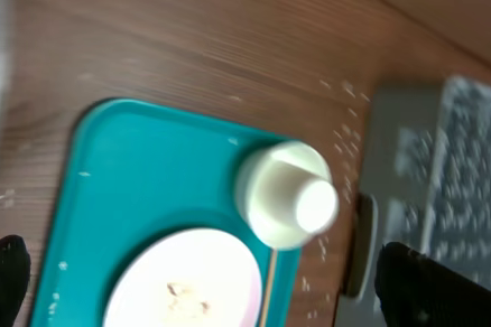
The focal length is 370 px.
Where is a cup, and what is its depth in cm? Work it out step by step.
Pixel: (293, 198)
Edge pixels: (258, 152), (314, 235)
Size in pixels = sqrt((314 - 258)**2 + (235 - 152)**2) = 100 px
Physical size ~ 10.5 cm
Distance from the camera = focal length * physical size / size in pixels = 370 * 10.5 / 100 = 38.9 cm
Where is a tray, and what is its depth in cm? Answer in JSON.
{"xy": [124, 170], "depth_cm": 36.3}
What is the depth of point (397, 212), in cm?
47.9
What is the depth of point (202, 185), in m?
0.41
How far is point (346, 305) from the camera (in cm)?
52.0
